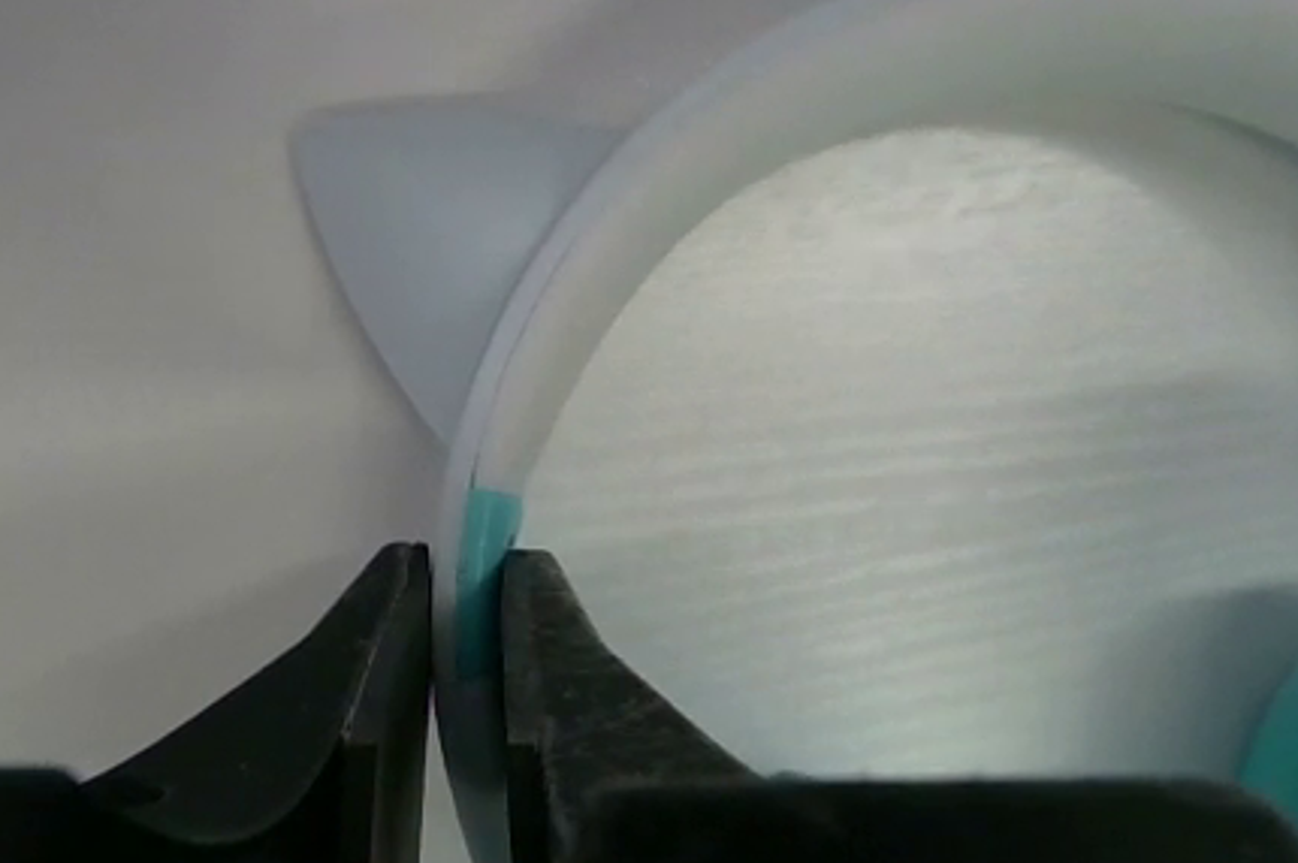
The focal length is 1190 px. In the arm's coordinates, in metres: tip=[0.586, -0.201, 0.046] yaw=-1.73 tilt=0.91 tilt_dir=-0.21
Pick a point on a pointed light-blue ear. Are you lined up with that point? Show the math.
Pointed light-blue ear: pixel (433, 197)
Going straight down, the gripper lands at: (466, 570)
Gap right in the image ~ -0.004 m
Gap up in the image ~ 0.051 m
Image right, in the arm's axes = (cos(yaw), sin(yaw)) = (cos(-1.73), sin(-1.73)) = (-0.159, -0.987)
Image up, in the arm's axes = (-sin(yaw), cos(yaw)) = (0.987, -0.159)
Move = gap right * image right + gap up * image up = -0.004 * (-0.159, -0.987) + 0.051 * (0.987, -0.159) = (0.051, -0.004) m
Goal = tip + move = (0.586, -0.201) + (0.051, -0.004) = (0.637, -0.205) m
Distance to move = sqrt(0.051**2 + (-0.004)**2) = 0.051 m
Lined up (within 0.02 m)? 0.051 >= 0.02, so no
